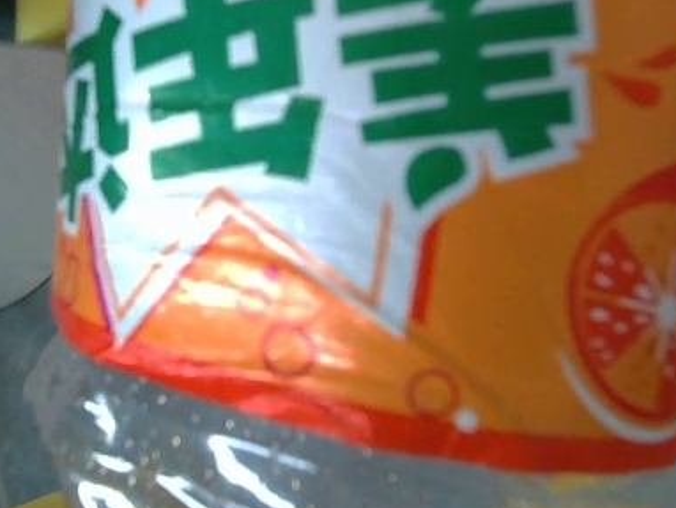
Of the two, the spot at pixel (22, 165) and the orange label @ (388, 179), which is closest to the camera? orange label @ (388, 179)
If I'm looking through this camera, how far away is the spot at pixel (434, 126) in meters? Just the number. 0.052
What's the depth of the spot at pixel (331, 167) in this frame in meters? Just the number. 0.053
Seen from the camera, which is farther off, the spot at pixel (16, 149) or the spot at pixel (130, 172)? spot at pixel (16, 149)
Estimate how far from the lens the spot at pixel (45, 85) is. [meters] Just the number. 0.448
